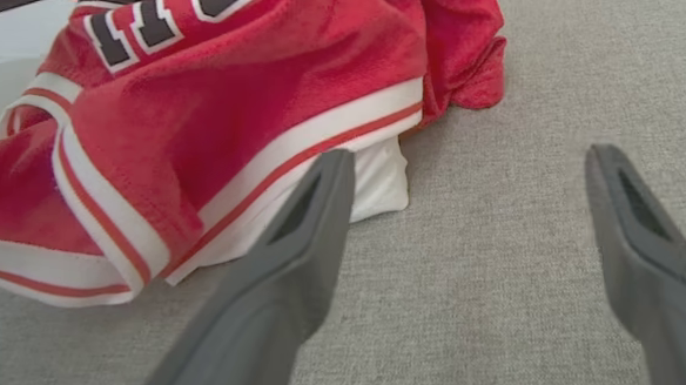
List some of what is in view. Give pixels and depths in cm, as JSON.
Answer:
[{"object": "jersey", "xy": [244, 69], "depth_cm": 20.4}]

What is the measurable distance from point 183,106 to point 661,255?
0.544ft

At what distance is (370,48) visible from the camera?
0.695 feet

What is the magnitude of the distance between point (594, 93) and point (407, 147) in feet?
0.311

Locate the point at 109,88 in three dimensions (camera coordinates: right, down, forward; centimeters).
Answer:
(-7.3, -3.4, 20.4)

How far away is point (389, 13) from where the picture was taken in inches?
8.29

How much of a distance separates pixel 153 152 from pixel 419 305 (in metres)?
0.104

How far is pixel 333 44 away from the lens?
0.206 m

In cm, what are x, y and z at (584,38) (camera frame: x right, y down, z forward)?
(13.2, -8.7, 29.6)

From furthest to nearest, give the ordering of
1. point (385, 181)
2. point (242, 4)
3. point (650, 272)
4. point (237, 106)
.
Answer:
point (385, 181) → point (237, 106) → point (242, 4) → point (650, 272)

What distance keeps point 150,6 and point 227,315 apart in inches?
5.66

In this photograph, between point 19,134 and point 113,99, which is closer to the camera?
point 113,99

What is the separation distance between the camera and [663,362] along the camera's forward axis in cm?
7.1

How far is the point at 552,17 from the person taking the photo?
330 mm

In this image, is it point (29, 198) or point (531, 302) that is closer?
point (531, 302)

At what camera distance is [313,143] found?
0.217 meters

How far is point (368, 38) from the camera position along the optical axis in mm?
208

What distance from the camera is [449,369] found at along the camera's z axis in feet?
0.624
